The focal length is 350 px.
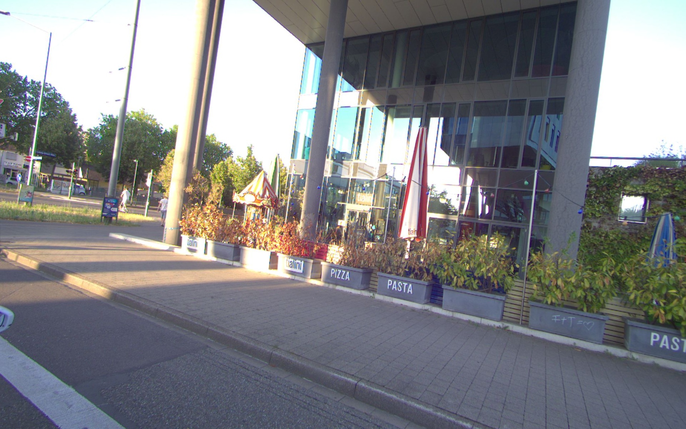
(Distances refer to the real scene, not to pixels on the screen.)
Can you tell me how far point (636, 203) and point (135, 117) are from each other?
78.6 metres

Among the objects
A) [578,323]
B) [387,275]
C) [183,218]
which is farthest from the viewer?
[183,218]

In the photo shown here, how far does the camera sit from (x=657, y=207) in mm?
15482

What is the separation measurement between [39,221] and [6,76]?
50.7m

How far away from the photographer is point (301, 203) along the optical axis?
13076mm

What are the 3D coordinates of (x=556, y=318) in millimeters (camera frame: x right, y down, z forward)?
(3251, 1398, 5409)

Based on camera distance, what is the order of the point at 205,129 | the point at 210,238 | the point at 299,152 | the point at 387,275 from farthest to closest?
the point at 299,152 → the point at 205,129 → the point at 210,238 → the point at 387,275

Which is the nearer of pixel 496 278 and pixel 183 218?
pixel 496 278

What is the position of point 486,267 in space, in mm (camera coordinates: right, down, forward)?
(2402, 705, 5962)

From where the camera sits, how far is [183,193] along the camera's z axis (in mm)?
11511

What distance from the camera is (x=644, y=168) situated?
1575 cm

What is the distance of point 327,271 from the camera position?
7518 mm

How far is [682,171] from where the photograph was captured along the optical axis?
15054mm

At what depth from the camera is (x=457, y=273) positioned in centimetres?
620

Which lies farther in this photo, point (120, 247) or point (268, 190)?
point (268, 190)

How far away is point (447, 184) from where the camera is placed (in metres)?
15.0

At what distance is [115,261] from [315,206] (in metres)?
6.00

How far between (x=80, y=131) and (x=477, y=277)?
62681mm

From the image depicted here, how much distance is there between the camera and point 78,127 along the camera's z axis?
168 feet

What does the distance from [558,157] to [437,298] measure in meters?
4.04

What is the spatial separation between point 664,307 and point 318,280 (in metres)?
5.89

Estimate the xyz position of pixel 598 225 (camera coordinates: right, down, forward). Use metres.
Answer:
(11.82, 0.03, 16.42)

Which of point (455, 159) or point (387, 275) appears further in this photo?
point (455, 159)
